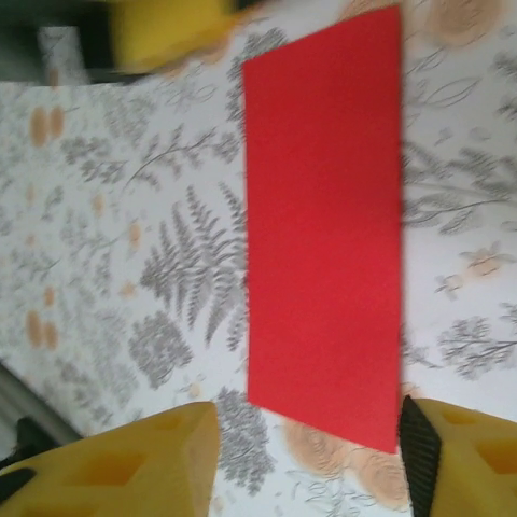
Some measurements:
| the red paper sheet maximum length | 0.194 metres |
